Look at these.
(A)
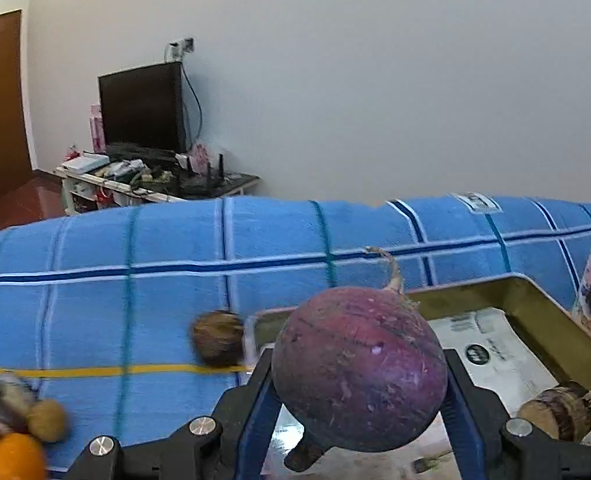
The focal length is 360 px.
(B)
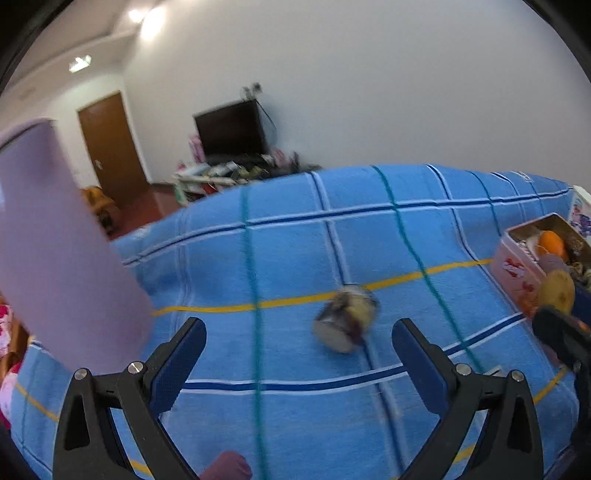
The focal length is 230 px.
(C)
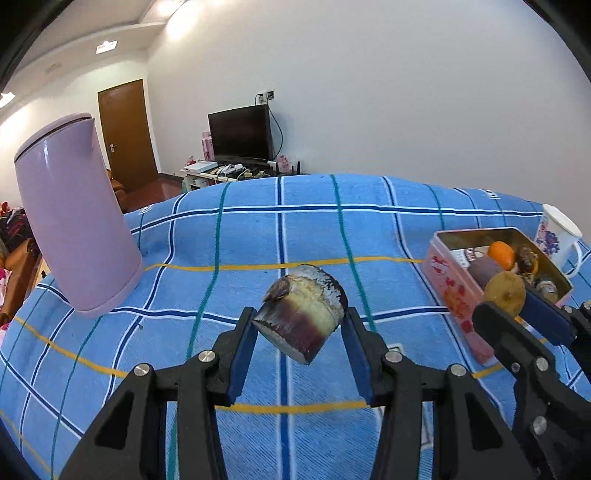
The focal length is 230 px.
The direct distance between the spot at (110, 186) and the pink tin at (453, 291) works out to 0.40 m.
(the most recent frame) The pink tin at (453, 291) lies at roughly 0.18 m from the camera.
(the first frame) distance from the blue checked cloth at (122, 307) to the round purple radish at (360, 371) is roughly 0.22 m
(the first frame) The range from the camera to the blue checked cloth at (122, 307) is 0.24 m.
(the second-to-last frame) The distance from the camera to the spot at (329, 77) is 1.02 m.
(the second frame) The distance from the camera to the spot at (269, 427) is 0.11 m.
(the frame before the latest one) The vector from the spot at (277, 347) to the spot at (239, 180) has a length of 1.47 m.
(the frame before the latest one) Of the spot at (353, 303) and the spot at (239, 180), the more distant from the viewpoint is the spot at (239, 180).
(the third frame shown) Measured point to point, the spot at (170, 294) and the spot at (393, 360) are 0.23 m apart.
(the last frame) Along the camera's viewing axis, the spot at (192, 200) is 0.30 m out.
